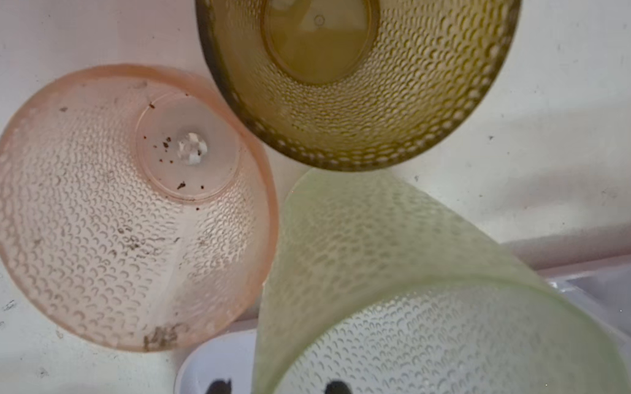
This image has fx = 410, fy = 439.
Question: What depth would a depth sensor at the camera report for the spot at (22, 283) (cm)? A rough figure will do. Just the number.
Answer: 10

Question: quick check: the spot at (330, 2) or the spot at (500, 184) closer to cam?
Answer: spot at (330, 2)

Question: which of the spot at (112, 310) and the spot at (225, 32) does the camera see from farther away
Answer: spot at (112, 310)

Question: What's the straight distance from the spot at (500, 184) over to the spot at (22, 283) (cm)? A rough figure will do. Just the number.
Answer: 19

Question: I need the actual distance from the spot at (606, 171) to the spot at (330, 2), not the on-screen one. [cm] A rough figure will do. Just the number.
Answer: 14

